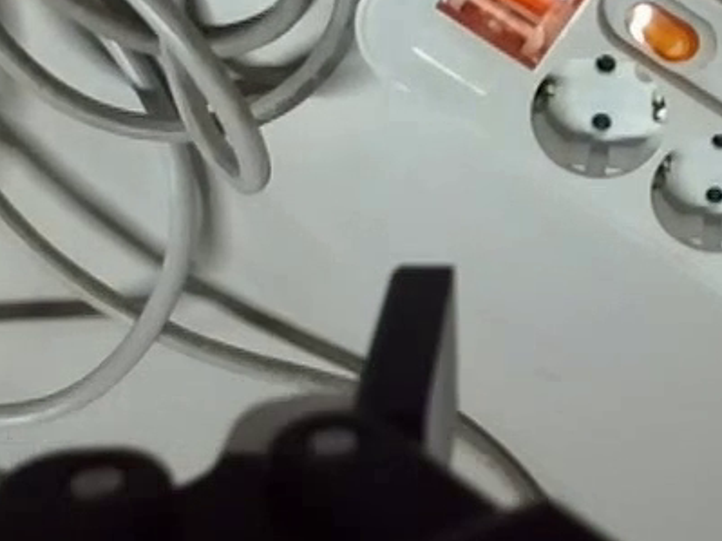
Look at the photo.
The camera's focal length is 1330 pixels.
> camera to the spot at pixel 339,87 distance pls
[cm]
Approx. 43.5cm
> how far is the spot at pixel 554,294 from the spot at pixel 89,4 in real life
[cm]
Approx. 17.9cm
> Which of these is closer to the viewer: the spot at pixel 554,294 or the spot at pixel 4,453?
The spot at pixel 554,294
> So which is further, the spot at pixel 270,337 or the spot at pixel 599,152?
The spot at pixel 270,337
